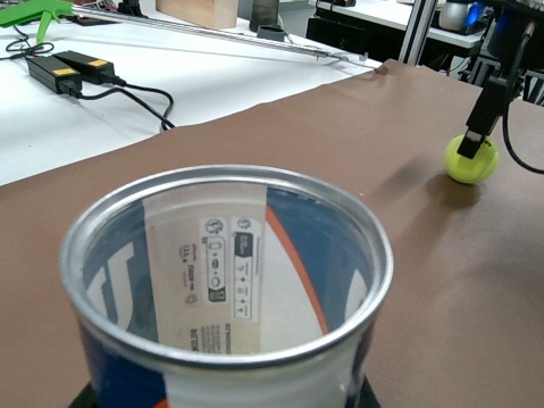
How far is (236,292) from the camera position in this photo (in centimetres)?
17.3

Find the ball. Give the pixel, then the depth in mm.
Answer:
[473, 164], 590 mm

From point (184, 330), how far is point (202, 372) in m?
0.089

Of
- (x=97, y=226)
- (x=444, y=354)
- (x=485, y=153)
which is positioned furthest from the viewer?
(x=485, y=153)

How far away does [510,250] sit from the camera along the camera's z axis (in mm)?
493

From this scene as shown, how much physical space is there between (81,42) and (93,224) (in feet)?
3.150

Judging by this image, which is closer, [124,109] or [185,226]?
[185,226]

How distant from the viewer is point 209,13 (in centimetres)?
120.5

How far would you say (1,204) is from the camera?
44.0 cm

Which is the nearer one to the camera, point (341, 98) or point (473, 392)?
point (473, 392)

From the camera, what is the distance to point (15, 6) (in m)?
0.934

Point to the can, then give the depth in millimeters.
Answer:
[231, 327], 180 millimeters

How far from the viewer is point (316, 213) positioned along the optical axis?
152 mm

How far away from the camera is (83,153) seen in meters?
0.560

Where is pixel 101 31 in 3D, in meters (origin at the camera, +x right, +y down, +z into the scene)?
(-0.403, -0.407, 1.050)

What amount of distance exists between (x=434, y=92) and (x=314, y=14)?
1.114 m

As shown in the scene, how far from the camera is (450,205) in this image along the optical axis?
1.841 ft

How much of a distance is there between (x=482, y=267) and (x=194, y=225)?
393 mm

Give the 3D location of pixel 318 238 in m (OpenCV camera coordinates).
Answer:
(0.016, 0.012, 0.154)
